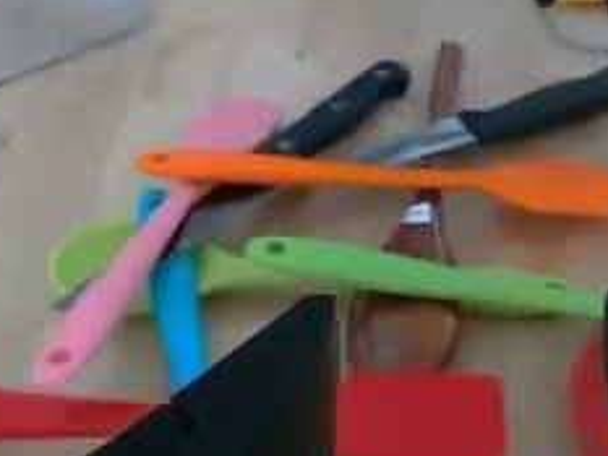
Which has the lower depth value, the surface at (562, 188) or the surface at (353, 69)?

surface at (562, 188)

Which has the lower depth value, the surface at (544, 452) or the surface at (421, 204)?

surface at (544, 452)

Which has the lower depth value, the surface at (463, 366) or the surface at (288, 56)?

surface at (463, 366)

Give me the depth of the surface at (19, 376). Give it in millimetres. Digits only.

316

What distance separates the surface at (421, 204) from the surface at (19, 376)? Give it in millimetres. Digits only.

163

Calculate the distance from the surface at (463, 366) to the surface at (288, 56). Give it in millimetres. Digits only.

209

